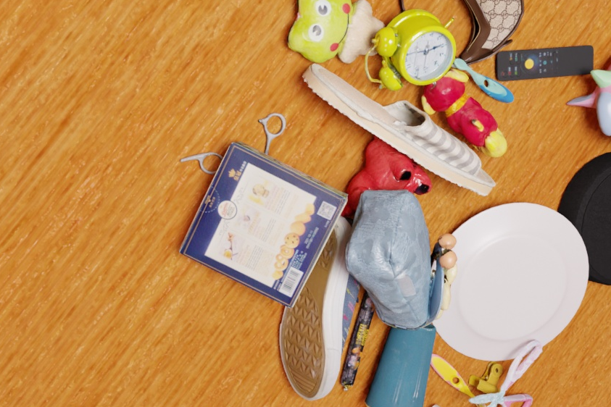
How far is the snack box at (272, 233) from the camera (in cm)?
75.8
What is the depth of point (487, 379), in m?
0.947
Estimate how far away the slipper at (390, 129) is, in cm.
80.0
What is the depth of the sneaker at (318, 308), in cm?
83.3
